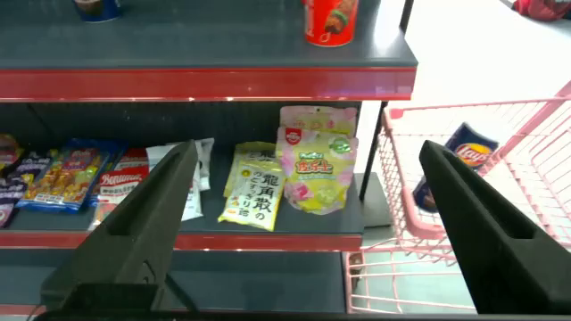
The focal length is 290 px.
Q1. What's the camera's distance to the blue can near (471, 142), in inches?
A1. It's 17.9 in away.

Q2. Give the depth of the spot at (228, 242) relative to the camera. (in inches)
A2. Roughly 26.7 in.

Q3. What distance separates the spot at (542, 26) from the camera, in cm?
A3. 251.0 cm, roughly.

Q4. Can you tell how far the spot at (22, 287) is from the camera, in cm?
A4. The camera is 98.7 cm from the spot at (22, 287).

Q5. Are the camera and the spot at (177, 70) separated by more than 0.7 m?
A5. No

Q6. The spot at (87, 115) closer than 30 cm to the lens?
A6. No

